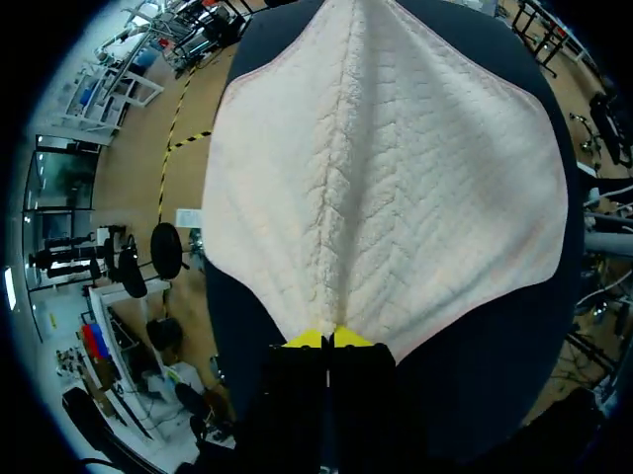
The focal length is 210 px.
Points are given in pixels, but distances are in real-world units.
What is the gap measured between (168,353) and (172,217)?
1295mm

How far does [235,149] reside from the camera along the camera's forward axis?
0.234m

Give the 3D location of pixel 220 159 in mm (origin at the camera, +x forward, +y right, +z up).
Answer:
(244, -143, 116)

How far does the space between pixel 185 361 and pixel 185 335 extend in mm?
338

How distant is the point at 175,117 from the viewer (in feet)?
3.948

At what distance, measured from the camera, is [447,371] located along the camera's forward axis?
21.5 centimetres

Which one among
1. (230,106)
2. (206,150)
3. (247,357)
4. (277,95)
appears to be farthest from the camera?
(206,150)

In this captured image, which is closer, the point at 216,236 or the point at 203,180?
the point at 216,236

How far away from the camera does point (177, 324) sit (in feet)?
4.194

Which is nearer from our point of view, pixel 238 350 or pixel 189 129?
pixel 238 350

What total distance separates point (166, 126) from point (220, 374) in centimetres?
209.2

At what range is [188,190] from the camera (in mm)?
1178

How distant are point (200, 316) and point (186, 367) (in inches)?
24.14

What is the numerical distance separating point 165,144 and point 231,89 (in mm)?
1672

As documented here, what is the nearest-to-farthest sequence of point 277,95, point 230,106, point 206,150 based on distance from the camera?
point 277,95 < point 230,106 < point 206,150

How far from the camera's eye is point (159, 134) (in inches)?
49.68

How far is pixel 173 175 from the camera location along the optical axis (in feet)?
3.985

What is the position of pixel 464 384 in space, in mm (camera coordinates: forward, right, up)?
(208, 209, -211)

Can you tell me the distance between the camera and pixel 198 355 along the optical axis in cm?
125.7

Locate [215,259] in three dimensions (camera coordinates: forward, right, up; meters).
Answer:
(0.245, -0.141, -0.019)

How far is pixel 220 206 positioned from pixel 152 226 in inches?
66.59

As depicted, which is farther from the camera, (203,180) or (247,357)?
(203,180)

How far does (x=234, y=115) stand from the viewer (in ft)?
0.775
